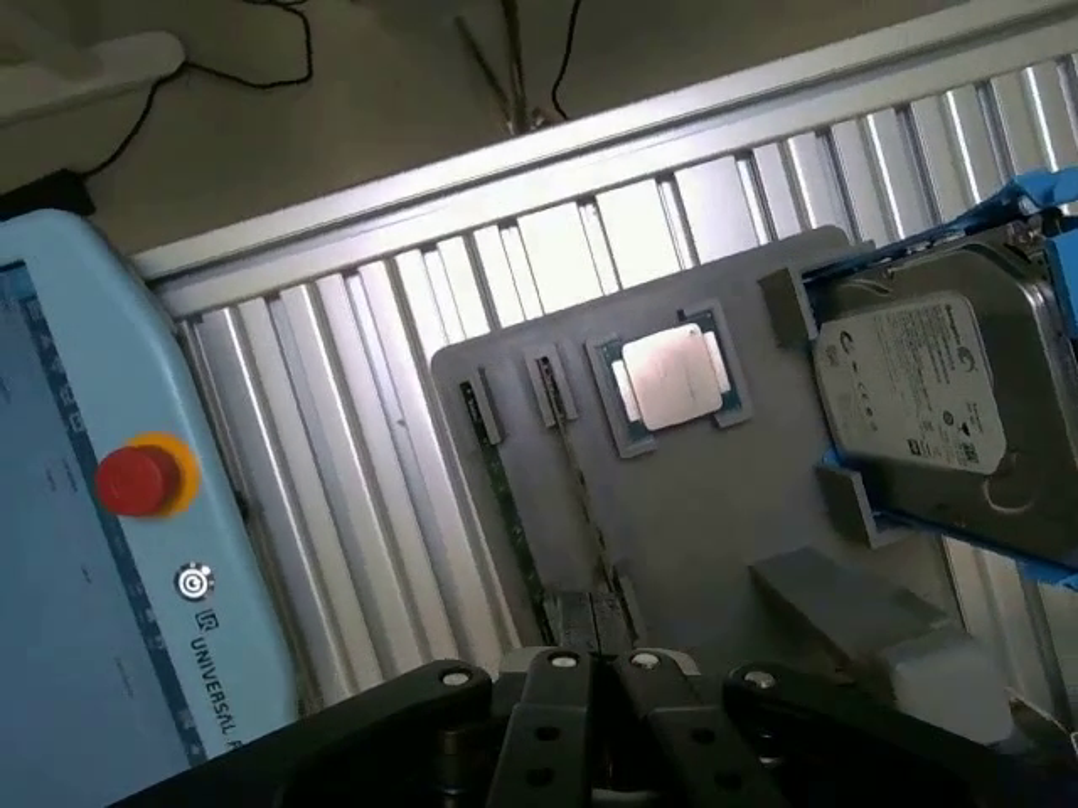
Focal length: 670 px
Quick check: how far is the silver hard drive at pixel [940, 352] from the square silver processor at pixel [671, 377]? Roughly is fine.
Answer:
~4 in
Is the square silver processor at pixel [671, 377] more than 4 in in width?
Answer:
no
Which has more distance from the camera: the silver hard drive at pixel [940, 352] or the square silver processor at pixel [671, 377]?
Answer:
That's the square silver processor.
